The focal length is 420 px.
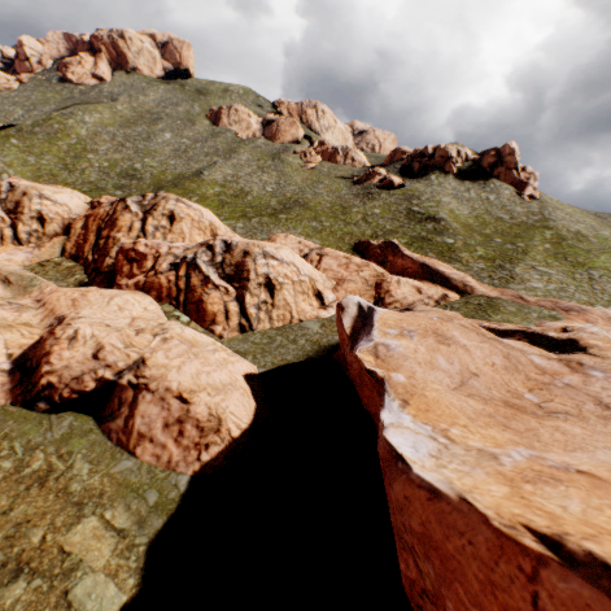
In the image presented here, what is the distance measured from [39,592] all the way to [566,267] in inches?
2002

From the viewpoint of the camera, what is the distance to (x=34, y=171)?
6690 cm

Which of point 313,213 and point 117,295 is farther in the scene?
point 313,213

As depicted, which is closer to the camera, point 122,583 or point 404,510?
point 404,510

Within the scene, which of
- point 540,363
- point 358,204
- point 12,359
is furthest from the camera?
point 358,204

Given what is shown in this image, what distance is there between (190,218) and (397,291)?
23.2 m

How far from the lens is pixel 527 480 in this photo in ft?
33.8

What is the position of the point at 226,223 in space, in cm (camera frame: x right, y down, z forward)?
(-1077, -1123, 5651)

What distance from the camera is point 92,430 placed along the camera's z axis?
2220 centimetres

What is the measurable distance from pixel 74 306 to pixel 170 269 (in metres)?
7.58

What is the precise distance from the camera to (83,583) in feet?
49.8

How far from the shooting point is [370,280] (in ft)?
126

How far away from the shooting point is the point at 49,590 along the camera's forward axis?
14.9m

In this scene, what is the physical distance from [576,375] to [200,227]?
3683 centimetres

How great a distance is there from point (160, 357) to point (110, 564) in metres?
10.7

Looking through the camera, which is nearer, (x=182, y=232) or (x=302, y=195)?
(x=182, y=232)

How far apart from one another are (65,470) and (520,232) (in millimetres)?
57040

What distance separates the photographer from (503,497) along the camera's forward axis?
9272 millimetres

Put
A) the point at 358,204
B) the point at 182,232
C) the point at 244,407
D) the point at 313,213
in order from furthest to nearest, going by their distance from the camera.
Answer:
the point at 358,204, the point at 313,213, the point at 182,232, the point at 244,407

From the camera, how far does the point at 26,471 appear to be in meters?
19.6

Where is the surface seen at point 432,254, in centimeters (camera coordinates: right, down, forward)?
(1494, -602, 4858)

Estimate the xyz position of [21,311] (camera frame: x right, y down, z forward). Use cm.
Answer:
(-2057, 42, 3023)

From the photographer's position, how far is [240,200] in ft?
218
